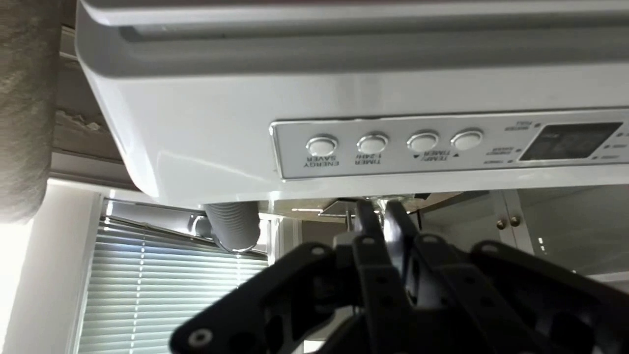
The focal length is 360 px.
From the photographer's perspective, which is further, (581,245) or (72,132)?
(581,245)

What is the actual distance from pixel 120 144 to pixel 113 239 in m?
1.014

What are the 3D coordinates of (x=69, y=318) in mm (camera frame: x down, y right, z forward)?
(355, -632, 920)

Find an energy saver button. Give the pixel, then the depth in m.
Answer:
[322, 147], 0.182 m

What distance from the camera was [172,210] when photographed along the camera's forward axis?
3.822 feet

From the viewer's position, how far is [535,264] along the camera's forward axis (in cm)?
11.2

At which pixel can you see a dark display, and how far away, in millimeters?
(570, 141), 192 millimeters

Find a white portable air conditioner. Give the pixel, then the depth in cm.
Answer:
(207,123), 16.7 cm

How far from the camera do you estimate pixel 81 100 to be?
1.095 metres

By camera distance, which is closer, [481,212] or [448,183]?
[448,183]

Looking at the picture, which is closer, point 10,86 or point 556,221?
point 10,86

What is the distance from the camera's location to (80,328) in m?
0.932

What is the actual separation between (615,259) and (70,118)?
69.00 inches

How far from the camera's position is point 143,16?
5.15 inches

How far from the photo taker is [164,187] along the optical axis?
206 mm

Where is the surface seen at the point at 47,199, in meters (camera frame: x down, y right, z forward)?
(0.053, -0.726, 0.972)

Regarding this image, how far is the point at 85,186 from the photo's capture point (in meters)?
1.008

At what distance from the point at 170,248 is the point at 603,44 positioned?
1.169 metres

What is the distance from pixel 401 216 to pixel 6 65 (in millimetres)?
393

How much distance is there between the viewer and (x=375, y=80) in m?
0.152
